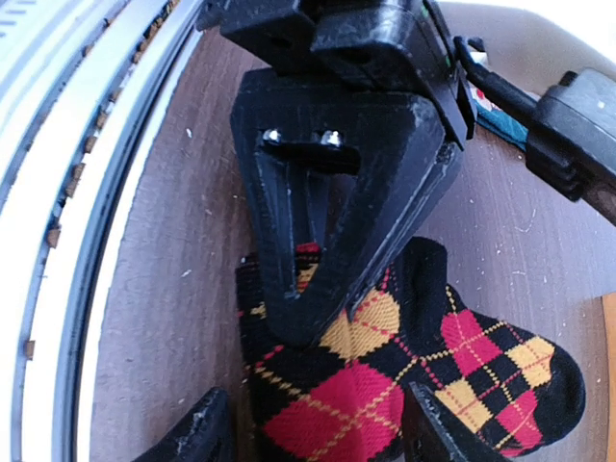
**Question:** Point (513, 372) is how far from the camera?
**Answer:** ~14.9 cm

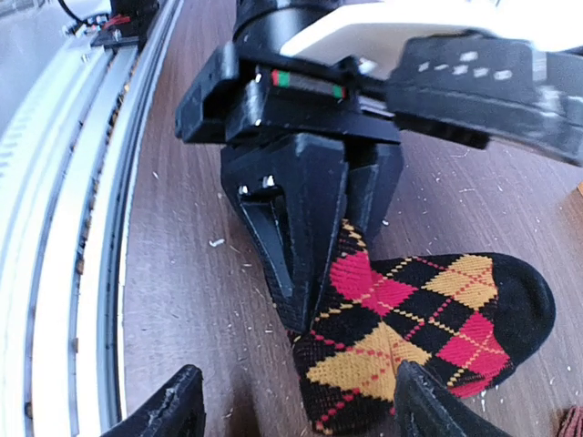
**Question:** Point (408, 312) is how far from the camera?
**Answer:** ~14.5 cm

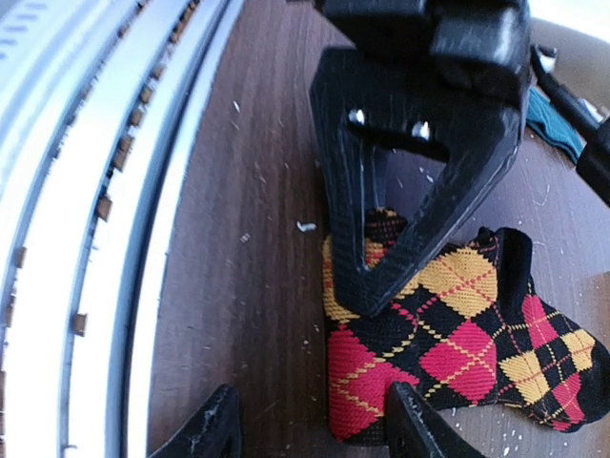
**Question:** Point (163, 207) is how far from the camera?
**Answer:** ~11.3 cm

